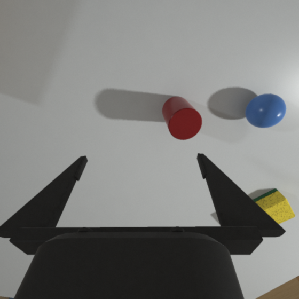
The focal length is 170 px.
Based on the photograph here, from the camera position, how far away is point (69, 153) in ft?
0.826

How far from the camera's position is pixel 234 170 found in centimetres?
28.8

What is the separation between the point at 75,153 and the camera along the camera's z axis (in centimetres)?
25.3

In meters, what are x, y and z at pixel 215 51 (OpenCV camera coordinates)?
(0.078, -0.114, 0.196)

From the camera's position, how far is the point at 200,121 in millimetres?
180

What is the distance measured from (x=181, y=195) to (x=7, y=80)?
303 mm

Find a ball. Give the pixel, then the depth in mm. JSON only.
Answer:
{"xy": [265, 110], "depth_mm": 196}

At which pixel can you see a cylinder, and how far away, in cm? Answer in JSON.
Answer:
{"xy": [181, 118], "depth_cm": 17.7}

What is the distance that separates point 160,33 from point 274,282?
0.743 m

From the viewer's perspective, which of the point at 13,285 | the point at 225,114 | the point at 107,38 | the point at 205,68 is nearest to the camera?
the point at 107,38

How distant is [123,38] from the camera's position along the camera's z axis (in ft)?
0.604

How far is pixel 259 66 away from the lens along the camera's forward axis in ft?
0.680

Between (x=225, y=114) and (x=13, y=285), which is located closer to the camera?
(x=225, y=114)

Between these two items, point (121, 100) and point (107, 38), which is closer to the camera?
point (107, 38)

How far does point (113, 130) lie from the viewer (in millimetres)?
238

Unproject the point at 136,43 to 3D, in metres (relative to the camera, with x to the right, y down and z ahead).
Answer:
(-0.014, -0.119, 0.187)

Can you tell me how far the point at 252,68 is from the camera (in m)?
0.208

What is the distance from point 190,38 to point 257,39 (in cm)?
7.8

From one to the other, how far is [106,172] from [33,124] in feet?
0.401
